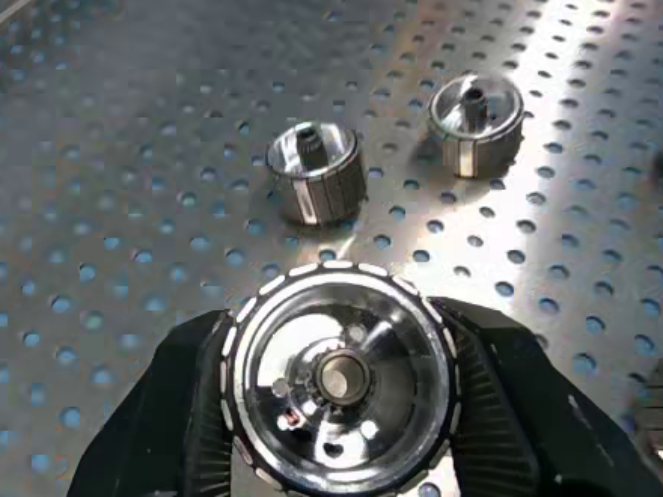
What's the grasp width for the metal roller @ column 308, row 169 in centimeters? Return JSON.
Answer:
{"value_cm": 3.9}
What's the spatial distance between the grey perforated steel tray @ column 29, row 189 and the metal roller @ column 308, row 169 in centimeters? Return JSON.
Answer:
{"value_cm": 14.9}
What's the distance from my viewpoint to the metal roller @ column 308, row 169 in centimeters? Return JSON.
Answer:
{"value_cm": 27.8}
